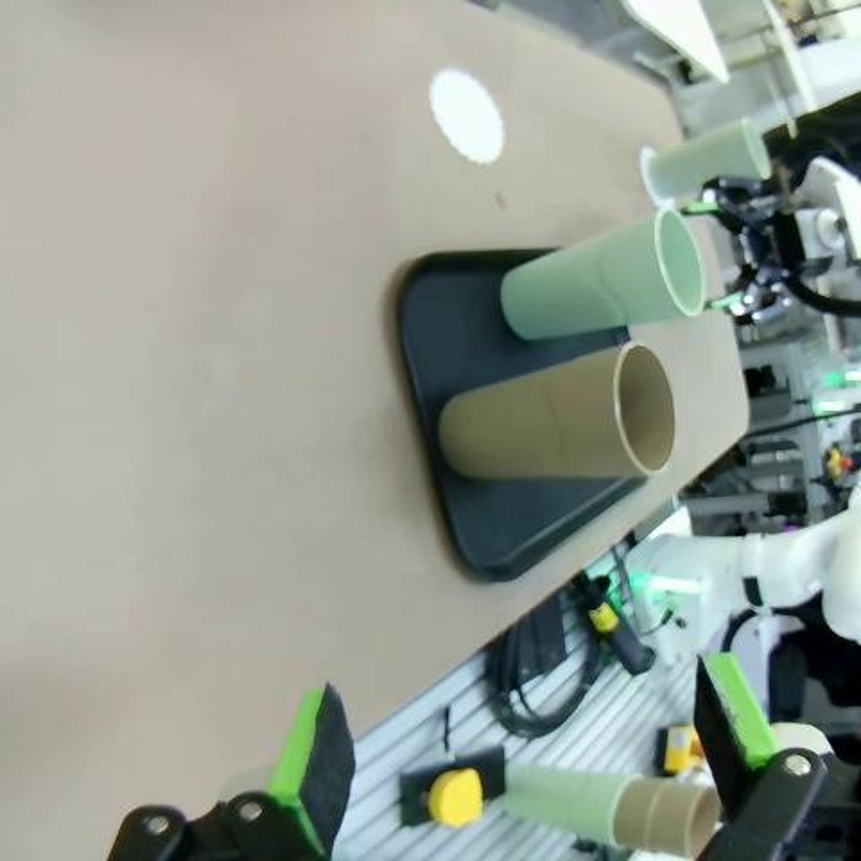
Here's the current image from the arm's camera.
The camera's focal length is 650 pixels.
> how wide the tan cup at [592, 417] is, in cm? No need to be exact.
7 cm
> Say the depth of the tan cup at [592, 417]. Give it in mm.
384 mm
